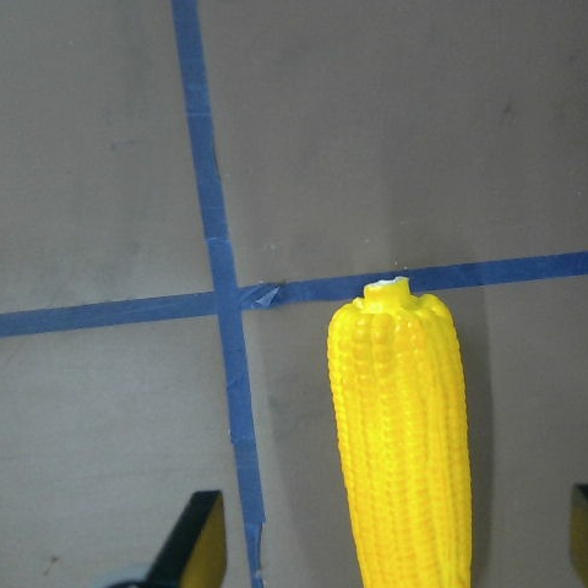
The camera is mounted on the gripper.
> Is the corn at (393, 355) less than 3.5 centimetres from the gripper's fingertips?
No
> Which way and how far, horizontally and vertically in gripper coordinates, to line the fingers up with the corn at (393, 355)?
0.2 centimetres to the right / 3.3 centimetres up
